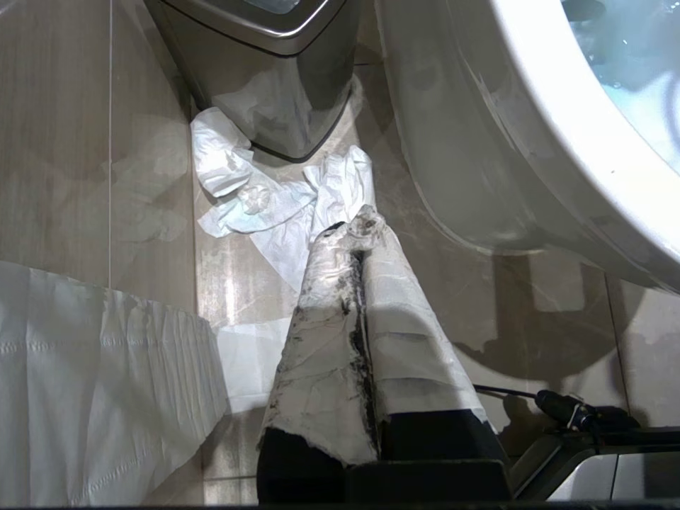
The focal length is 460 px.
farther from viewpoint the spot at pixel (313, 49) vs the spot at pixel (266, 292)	the spot at pixel (266, 292)
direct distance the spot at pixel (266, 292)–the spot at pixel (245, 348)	9.1cm
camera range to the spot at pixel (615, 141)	21.3cm
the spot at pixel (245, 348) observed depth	68.9cm
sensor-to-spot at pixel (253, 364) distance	68.6cm
